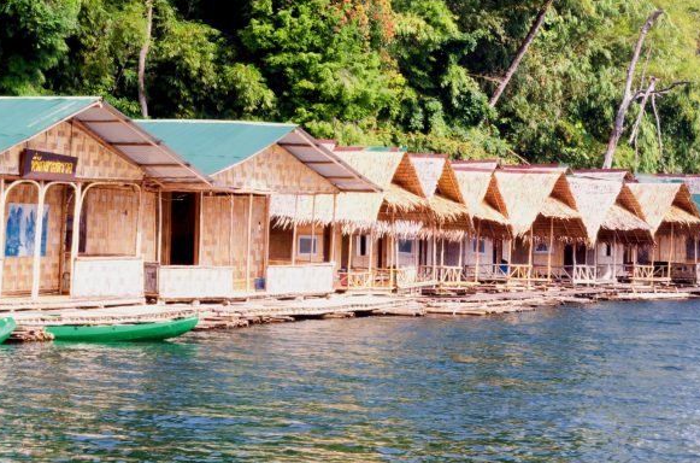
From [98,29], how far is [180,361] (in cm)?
1766

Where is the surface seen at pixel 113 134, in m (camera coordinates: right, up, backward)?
(-4.74, 1.95, -25.64)

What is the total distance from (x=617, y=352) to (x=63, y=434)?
50.6 ft

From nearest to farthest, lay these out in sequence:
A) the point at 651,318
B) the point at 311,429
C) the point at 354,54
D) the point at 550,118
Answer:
the point at 311,429 → the point at 651,318 → the point at 354,54 → the point at 550,118

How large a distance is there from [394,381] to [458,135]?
3172cm

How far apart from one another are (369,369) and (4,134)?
7824 mm

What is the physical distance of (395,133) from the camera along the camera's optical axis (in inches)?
1925

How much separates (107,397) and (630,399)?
8.73 m

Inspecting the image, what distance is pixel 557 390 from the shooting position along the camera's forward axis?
22.2 meters

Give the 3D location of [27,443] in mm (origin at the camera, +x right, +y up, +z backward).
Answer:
(-3878, -2539, -15380)

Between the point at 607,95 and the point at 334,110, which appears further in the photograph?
the point at 607,95

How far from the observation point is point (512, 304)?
122 feet

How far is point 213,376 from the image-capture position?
21.2 meters

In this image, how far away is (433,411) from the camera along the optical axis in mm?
19196

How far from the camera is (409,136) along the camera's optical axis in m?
49.3

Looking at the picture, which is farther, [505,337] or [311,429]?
[505,337]

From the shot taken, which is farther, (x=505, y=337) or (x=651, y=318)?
(x=651, y=318)

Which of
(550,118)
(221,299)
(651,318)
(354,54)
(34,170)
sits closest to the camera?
(34,170)

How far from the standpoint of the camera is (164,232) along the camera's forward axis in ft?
100

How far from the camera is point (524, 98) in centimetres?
5700

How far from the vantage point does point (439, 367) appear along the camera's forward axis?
24.0 metres

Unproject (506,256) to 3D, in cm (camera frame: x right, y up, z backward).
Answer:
(541, -85, -4445)

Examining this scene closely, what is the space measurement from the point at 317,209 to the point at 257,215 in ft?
5.61
